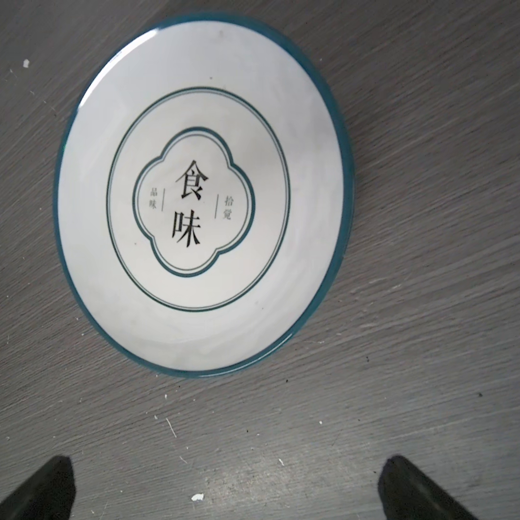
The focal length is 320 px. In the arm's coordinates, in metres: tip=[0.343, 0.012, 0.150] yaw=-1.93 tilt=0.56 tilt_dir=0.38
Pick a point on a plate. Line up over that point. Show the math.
Plate: at (204, 203)
Where the gripper would land: (313, 355)
Gap right in the picture ~ -0.069 m
Gap up in the picture ~ 0.096 m
Picture right, in the arm's axes = (cos(yaw), sin(yaw)) = (cos(-1.93), sin(-1.93)) = (-0.352, -0.936)
Picture up, in the arm's axes = (-sin(yaw), cos(yaw)) = (0.936, -0.352)
Move = gap right * picture right + gap up * picture up = -0.069 * (-0.352, -0.936) + 0.096 * (0.936, -0.352) = (0.114, 0.031) m
Goal = tip + move = (0.343, 0.012) + (0.114, 0.031) = (0.457, 0.043) m
Length of the move = sqrt(0.114**2 + 0.031**2) = 0.118 m
Already lined up (within 0.02 m)? 0.118 >= 0.02, so no
